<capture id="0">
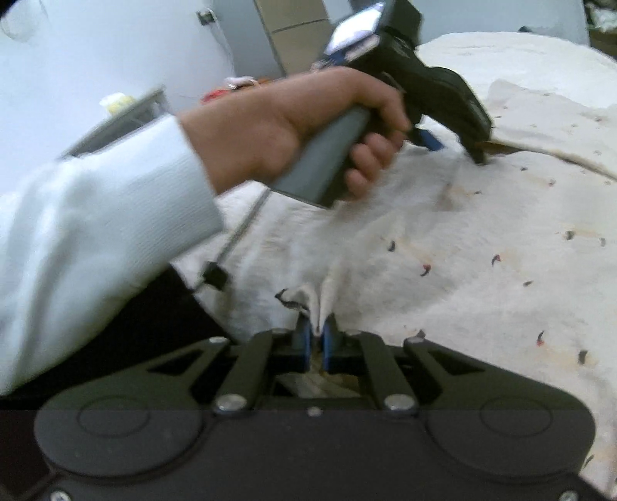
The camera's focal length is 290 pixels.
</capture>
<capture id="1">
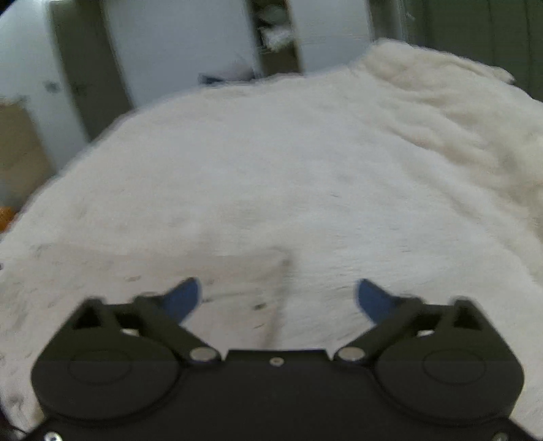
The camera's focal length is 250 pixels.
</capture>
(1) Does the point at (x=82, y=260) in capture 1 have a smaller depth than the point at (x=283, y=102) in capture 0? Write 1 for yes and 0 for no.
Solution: 0
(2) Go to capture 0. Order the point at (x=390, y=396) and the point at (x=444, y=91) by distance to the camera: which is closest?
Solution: point at (x=390, y=396)
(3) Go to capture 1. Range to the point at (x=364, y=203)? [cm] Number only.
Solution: 30.7
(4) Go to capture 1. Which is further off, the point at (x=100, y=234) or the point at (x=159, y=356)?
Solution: point at (x=100, y=234)
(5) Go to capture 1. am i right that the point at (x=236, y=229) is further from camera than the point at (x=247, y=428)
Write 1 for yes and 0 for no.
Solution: 1
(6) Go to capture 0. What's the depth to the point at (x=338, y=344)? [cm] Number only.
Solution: 9.9
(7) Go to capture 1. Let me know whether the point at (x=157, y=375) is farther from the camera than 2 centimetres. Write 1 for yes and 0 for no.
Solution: 1
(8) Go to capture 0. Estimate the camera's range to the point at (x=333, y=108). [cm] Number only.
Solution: 15.1
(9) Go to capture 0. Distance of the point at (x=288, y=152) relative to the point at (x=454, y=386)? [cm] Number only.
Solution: 13.9
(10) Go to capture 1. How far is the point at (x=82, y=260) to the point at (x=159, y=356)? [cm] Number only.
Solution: 42.3
